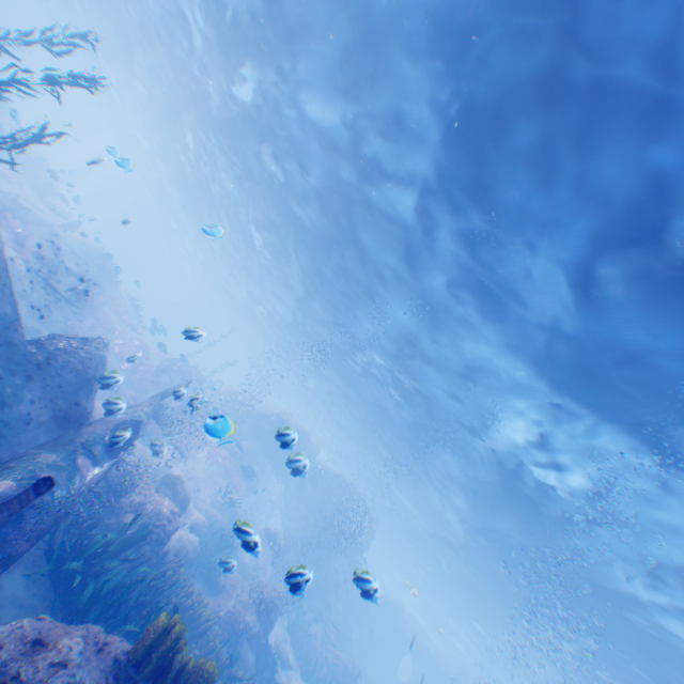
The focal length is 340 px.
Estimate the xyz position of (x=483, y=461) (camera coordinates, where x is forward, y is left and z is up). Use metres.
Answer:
(16.86, -6.98, -5.87)

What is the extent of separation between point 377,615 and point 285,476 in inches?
646

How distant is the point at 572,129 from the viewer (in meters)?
7.32

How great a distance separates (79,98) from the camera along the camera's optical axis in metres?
65.8

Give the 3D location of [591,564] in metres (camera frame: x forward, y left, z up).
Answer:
(14.29, -10.43, -9.31)

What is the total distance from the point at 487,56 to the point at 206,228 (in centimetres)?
766

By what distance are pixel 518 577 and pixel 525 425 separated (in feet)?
43.9

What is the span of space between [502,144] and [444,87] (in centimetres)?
227

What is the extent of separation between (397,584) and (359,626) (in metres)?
38.1

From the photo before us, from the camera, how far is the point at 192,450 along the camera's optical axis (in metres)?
20.9

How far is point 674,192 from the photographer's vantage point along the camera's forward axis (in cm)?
656

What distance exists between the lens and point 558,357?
10.5 m

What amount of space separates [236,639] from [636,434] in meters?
14.5

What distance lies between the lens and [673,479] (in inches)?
374

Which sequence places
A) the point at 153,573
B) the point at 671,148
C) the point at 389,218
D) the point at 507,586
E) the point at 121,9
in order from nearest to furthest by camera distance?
the point at 671,148 < the point at 153,573 < the point at 389,218 < the point at 507,586 < the point at 121,9

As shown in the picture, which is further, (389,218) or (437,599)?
(437,599)

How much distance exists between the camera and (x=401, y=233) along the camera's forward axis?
13.2 m

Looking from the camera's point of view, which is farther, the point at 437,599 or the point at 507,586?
the point at 437,599

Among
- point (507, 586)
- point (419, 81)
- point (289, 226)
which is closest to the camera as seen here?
point (419, 81)

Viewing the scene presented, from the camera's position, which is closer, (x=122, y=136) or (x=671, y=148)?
(x=671, y=148)

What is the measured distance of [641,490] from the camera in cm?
1051

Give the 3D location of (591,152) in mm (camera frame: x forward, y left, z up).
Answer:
(7258, -5296, 4026)

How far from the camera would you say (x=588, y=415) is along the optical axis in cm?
1066
